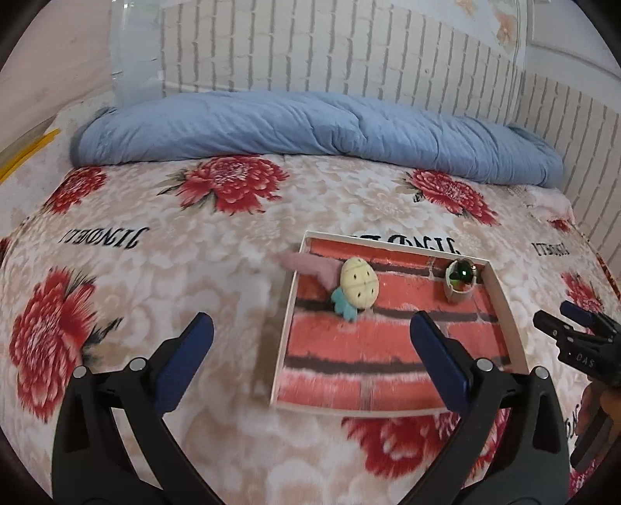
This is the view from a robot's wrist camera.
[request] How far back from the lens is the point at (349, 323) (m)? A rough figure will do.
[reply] 0.28 m
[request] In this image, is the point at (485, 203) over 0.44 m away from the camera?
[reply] yep
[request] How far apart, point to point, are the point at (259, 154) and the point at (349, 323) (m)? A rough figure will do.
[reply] 0.51 m
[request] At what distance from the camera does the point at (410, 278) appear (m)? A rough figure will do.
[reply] 0.34 m
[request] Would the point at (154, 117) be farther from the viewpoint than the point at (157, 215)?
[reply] yep
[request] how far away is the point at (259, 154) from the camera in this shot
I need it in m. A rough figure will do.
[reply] 0.61 m
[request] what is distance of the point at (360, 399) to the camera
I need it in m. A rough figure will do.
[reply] 0.21 m
